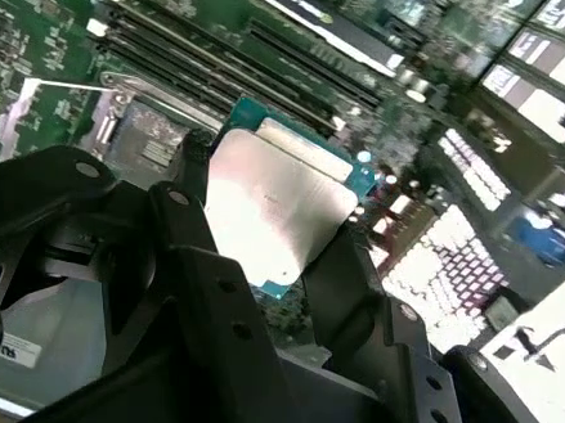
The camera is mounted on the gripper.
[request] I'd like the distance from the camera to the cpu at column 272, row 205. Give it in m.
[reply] 0.147 m
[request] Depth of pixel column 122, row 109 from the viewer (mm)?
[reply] 308 mm
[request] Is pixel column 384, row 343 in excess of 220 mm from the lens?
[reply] No
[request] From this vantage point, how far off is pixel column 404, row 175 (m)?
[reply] 0.344 m
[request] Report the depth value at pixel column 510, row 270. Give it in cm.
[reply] 24.5 cm
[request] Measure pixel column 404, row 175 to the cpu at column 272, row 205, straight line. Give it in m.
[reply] 0.214 m
